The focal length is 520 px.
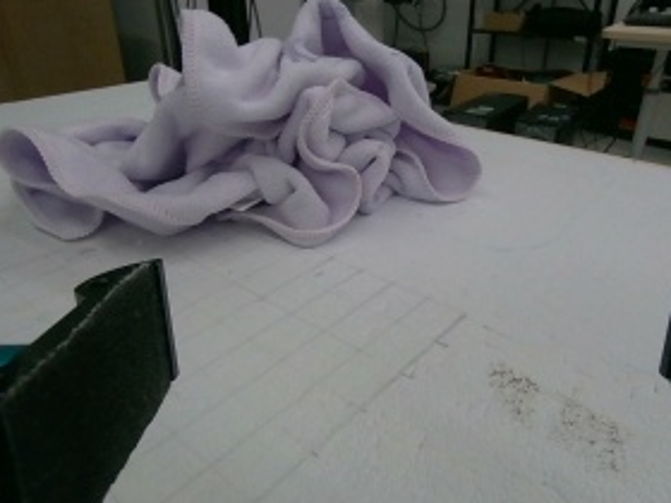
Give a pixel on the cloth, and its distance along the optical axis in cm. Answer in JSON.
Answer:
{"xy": [238, 140], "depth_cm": 29.3}

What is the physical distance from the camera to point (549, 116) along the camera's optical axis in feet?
5.778

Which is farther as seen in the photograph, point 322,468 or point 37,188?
point 37,188

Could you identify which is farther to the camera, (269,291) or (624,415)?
(269,291)

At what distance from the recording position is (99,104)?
597mm

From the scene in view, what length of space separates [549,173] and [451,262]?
0.158 meters

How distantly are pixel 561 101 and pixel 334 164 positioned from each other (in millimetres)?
2425

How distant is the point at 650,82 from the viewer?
1.565m

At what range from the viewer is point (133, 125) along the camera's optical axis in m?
0.362

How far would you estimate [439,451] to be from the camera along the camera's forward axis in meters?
0.158

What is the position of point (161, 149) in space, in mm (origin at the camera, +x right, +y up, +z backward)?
(-100, 59, -306)

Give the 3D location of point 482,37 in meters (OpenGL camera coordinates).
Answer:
(0.873, 1.267, -3.043)

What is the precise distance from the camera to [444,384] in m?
0.185

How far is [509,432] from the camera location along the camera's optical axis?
0.164 meters

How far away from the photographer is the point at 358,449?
161mm

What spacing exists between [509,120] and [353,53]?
5.308 ft

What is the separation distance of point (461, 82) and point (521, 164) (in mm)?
2424

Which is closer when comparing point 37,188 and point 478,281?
point 478,281
